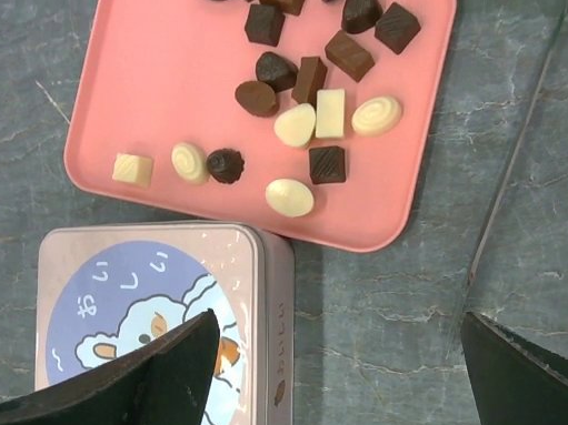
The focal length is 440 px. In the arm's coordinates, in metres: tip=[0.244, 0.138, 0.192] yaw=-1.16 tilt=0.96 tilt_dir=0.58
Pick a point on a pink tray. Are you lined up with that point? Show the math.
Pink tray: pixel (158, 73)
Spot straight below the gripper: (397, 307)
Error right in the picture: about -0.202 m
Error up in the picture: about 0.200 m
Picture right, in the arm's axes = (cos(yaw), sin(yaw)) = (cos(-1.16), sin(-1.16)) = (0.399, -0.917)
Picture up, in the arm's axes = (-sin(yaw), cos(yaw)) = (0.917, 0.399)
Move = error right * picture right + error up * picture up = -0.202 * (0.399, -0.917) + 0.200 * (0.917, 0.399) = (0.103, 0.265) m
New position = tip + move = (0.244, 0.138) + (0.103, 0.265) = (0.347, 0.403) m
Length of the move = sqrt(0.103^2 + 0.265^2) = 0.284 m
Lined up (within 0.02 m)? 0.284 >= 0.02, so no
